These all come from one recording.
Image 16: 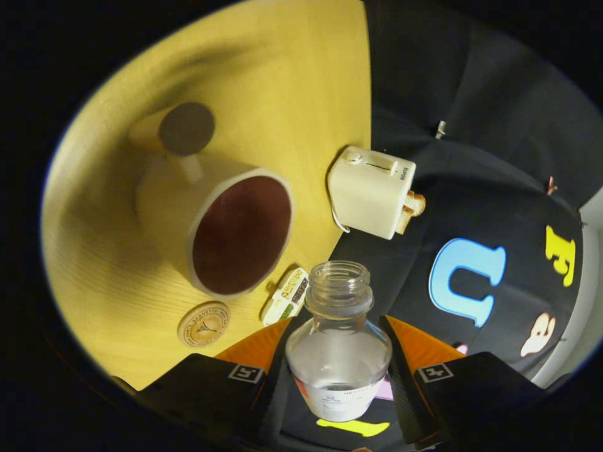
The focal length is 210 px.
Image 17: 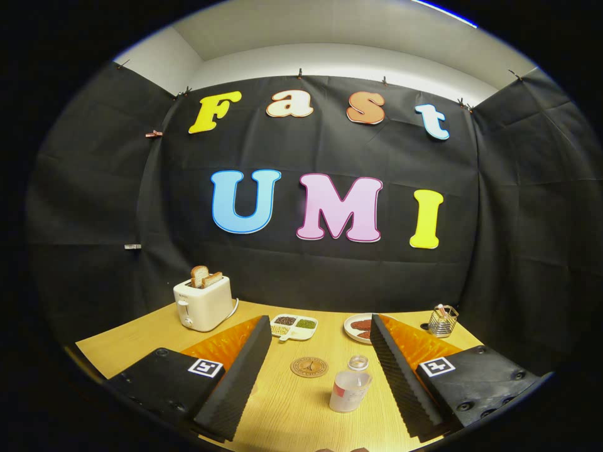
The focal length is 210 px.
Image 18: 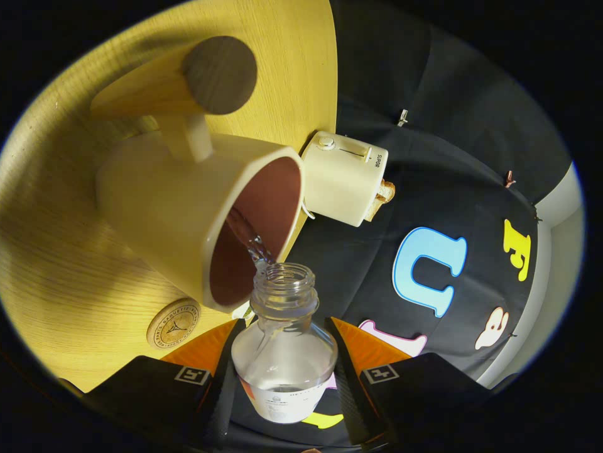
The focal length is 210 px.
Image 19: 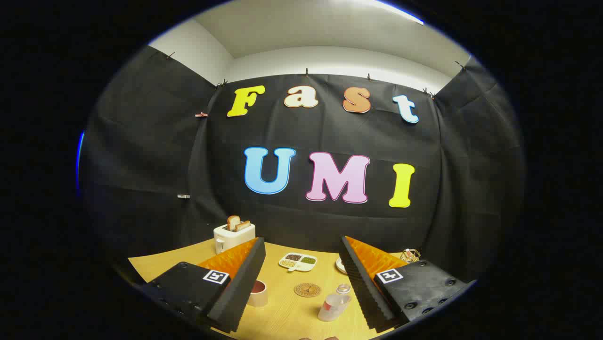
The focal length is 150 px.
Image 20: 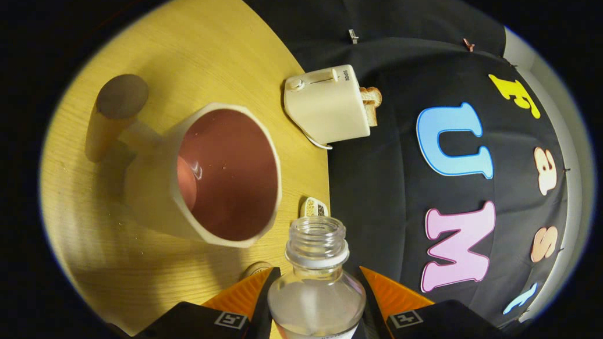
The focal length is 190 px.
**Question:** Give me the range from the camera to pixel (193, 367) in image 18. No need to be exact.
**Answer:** 6 centimeters

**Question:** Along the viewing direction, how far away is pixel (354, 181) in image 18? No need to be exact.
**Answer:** 34 centimeters

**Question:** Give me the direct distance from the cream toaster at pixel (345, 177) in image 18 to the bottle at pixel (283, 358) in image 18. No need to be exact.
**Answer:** 33 centimeters

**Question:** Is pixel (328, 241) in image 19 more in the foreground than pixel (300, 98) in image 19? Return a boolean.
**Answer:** true

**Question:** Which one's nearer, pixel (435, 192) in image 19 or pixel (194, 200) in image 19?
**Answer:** pixel (435, 192) in image 19

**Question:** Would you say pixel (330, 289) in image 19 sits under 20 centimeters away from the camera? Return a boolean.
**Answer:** false

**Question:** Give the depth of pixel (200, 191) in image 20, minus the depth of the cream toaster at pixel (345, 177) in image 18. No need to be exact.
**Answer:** -20 centimeters

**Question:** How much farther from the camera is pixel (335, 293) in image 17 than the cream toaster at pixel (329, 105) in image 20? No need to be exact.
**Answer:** 44 centimeters

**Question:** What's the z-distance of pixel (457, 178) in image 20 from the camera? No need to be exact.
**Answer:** 46 centimeters

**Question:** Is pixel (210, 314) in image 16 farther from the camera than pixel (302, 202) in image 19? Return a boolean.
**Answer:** false

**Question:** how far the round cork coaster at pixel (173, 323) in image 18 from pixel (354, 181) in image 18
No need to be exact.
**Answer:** 36 centimeters

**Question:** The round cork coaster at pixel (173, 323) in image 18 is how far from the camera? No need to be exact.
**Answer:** 17 centimeters

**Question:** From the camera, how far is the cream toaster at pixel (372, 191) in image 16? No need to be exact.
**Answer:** 35 centimeters

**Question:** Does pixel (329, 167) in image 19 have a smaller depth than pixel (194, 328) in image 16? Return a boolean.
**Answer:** false

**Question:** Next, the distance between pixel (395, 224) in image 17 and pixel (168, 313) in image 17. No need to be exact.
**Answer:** 100 centimeters

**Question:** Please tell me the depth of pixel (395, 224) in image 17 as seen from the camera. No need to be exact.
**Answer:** 78 centimeters

